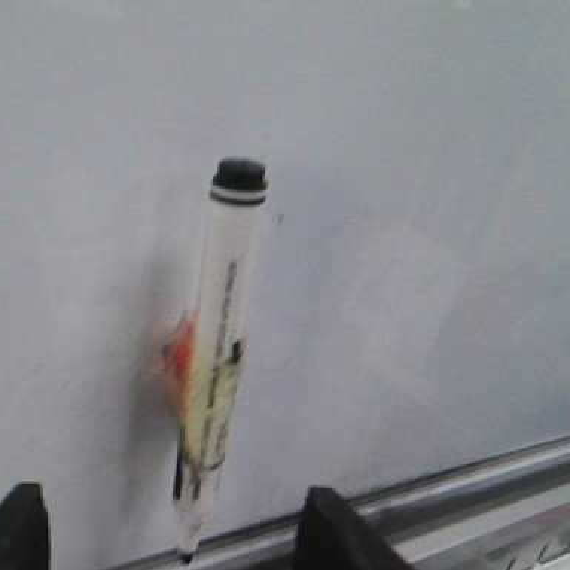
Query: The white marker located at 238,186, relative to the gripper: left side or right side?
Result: Right.
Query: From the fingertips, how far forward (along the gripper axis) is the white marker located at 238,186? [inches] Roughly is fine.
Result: 4 inches.
